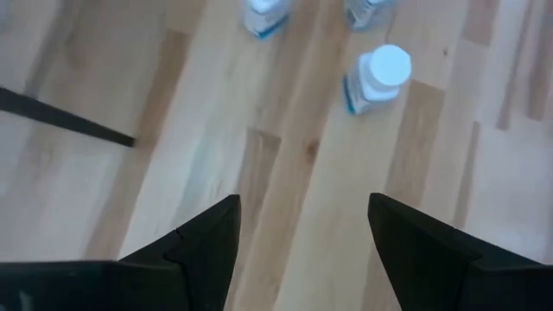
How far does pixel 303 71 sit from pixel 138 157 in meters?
0.212

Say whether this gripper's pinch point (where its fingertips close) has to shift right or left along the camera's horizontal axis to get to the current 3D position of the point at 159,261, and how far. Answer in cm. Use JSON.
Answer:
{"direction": "left", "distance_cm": 3.5}

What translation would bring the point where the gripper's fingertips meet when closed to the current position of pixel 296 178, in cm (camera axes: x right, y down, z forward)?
(1.0, 0.4, 21.0)

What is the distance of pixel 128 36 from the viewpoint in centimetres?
31.7

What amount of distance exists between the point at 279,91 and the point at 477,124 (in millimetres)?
248

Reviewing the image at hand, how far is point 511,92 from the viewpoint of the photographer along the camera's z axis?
1.149 ft

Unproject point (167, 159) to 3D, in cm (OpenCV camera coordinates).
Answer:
(-12.4, 0.1, 30.9)

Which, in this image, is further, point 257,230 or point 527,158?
point 527,158

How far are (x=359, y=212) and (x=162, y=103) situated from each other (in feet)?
0.840

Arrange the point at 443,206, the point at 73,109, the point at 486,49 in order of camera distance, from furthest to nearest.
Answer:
the point at 486,49
the point at 443,206
the point at 73,109

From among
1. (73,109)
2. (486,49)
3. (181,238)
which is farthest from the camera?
(486,49)

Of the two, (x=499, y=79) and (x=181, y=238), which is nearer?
(x=181, y=238)

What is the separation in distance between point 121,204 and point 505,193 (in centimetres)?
45.0

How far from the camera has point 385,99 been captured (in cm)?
27.6

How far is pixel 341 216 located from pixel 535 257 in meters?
0.244

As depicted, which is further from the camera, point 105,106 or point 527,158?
point 527,158

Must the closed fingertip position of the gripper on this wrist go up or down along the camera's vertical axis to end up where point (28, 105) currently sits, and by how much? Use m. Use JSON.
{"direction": "up", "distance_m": 0.050}

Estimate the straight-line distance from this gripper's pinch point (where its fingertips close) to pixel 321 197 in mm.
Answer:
215

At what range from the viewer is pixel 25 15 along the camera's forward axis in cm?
31.0

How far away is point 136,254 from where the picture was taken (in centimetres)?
6.3

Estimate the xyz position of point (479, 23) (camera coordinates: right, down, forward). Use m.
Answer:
(0.257, -0.173, 0.355)

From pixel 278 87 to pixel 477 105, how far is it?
249mm

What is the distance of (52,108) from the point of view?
18.0cm

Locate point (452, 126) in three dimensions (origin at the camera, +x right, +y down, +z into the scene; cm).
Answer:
(21.2, -3.9, 34.0)

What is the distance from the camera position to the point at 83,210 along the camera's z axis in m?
0.297

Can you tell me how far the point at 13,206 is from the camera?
0.292 meters

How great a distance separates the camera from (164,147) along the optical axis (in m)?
0.310
